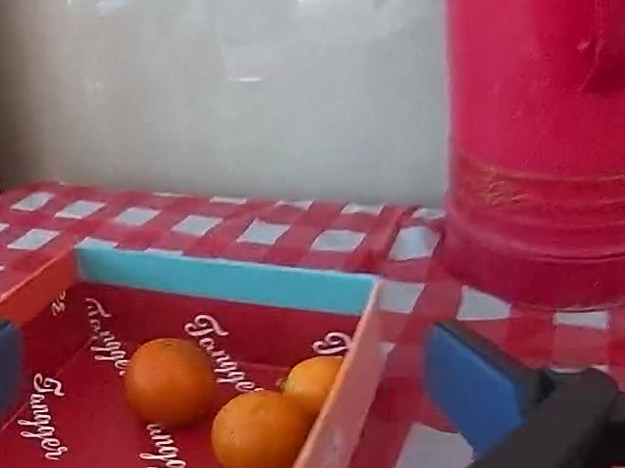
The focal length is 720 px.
(1) If this photo were printed on thin paper and held up to a light, would the small round fruit @ [309, 380] look to the right or left of the orange @ [170, 380] when seen from the front?
Solution: right
(2) A list of the two items meant to run from right to left was accidentally written left to right. Which item heads that mistaken list, the orange @ [170, 380] or the small round fruit @ [309, 380]?
Solution: the orange
